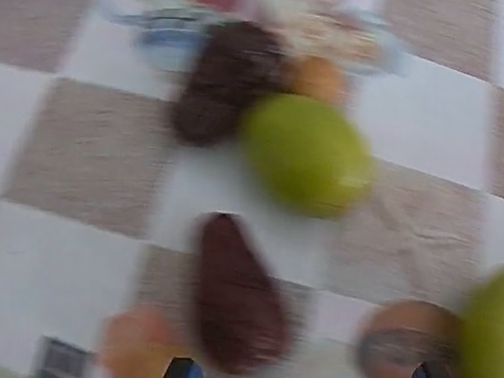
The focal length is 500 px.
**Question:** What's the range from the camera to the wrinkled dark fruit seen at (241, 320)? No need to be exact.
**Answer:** 15cm.

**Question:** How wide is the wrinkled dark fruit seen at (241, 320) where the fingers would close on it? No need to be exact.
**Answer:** 3cm.

